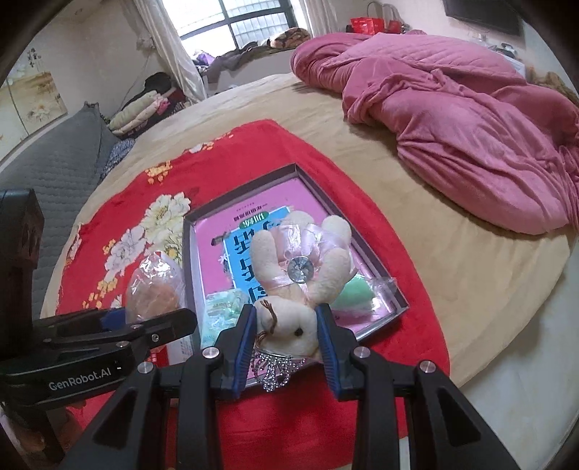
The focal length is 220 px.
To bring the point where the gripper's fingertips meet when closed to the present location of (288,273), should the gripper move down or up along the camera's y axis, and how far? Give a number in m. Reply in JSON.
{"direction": "up", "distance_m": 0.024}

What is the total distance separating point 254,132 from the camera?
564 millimetres

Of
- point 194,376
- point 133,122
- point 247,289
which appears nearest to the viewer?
point 194,376

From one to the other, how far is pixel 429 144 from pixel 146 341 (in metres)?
0.416

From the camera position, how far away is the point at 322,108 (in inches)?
24.67

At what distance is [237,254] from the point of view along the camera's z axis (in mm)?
320

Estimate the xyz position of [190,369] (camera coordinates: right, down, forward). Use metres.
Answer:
(-0.034, 0.042, 0.066)

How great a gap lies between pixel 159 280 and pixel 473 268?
34.3 centimetres

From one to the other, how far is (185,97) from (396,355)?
2.613 metres

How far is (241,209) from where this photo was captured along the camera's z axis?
1.231ft

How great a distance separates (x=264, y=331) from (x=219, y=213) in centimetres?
31.2

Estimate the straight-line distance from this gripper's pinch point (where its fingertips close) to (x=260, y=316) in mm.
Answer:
23

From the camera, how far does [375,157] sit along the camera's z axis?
395mm

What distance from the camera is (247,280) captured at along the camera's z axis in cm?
28.9

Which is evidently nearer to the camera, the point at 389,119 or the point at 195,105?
the point at 389,119

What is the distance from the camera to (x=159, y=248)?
1.252 ft

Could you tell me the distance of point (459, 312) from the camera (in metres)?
0.196

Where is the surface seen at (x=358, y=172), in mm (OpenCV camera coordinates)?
(131, -146, 375)

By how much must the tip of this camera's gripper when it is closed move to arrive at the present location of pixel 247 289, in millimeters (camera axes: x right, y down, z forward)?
(-53, 11, 152)

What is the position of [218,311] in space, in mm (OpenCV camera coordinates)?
(-79, 67, 240)

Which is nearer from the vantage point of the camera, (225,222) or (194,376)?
(194,376)

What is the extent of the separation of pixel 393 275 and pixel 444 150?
22.3cm

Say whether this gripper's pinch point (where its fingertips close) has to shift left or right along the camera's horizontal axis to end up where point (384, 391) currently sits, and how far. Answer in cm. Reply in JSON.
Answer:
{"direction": "right", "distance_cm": 3.0}

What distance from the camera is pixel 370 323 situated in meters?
0.214

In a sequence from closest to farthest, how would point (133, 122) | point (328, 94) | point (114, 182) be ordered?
point (328, 94) < point (114, 182) < point (133, 122)

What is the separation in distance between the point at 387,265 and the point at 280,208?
0.189 m

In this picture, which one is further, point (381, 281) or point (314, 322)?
point (381, 281)
